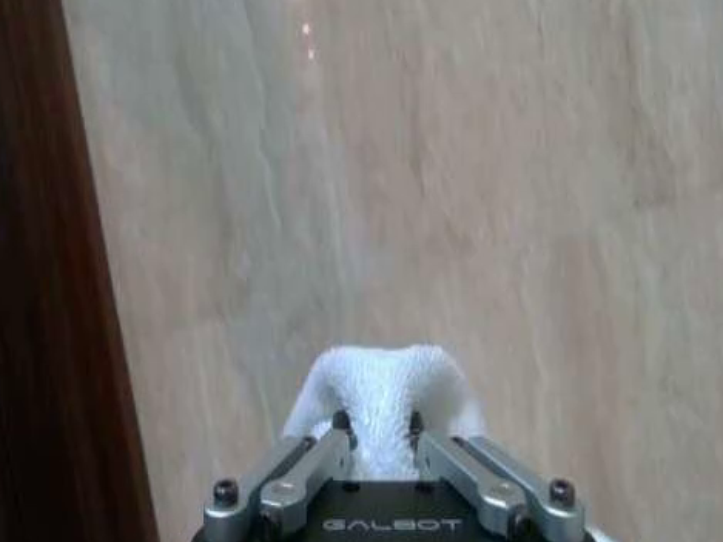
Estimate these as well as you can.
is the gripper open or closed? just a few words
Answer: partly closed, gripping something
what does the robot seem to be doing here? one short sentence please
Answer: it seems to be holding a white cloth over a smooth surface, maybe to wipe it.
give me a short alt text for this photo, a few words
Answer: robot gripper holding a white cloth
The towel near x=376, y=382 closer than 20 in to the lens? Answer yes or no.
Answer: Yes
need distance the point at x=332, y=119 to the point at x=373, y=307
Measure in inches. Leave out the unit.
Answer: 5
